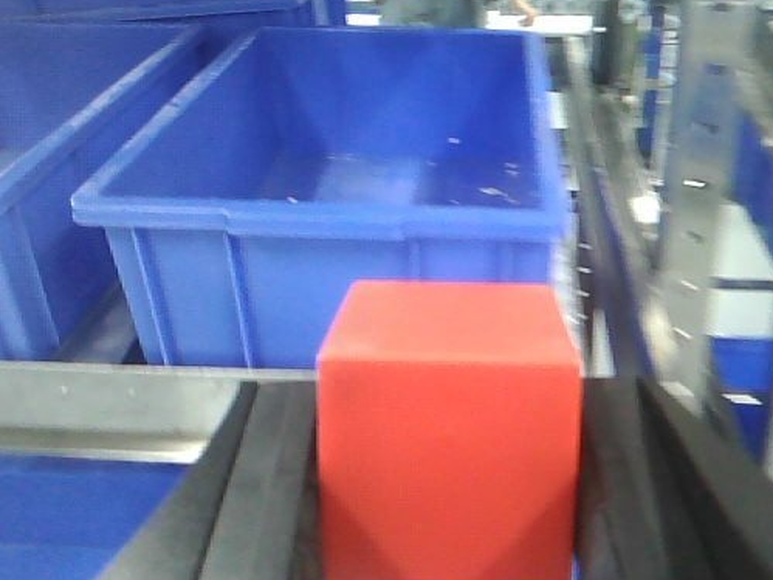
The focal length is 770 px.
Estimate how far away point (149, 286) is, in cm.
59.1
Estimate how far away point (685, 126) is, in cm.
68.0
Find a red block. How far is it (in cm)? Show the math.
Pixel: (450, 419)
Edge pixels: (318, 437), (580, 442)
Size in pixels = √((580 − 318)² + (442 − 437)²) = 262 px
True size ≈ 3.4 cm
Depth = focal length × true size / size in pixels = 770 × 3.4 / 262 = 10.0 cm
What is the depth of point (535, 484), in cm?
10.1
